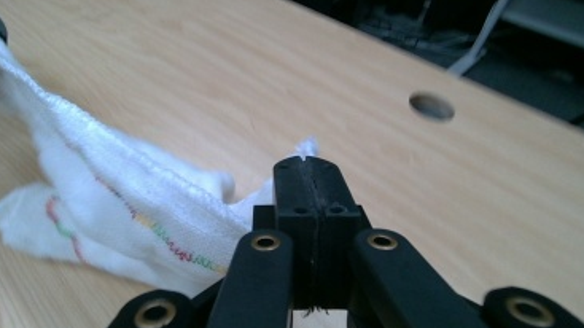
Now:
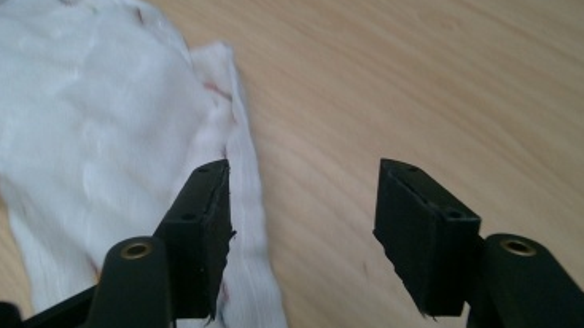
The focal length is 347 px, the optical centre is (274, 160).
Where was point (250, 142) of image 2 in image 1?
hidden
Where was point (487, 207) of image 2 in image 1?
out of view
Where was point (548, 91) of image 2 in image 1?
[492, 219]
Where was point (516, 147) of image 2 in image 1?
[469, 273]
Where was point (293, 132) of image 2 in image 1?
hidden
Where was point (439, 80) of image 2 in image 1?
[401, 209]
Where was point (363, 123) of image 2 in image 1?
hidden
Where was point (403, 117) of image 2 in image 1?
hidden
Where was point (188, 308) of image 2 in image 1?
on the gripper
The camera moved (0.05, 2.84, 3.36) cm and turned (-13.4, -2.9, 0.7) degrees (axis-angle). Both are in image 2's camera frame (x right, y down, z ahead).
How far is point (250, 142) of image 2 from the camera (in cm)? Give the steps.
Match in image 1: hidden, so can't triangulate
Estimated depth ~ 20.3 cm
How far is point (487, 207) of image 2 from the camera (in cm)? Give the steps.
Match in image 1: out of view, so can't triangulate
Estimated depth ~ 19.1 cm
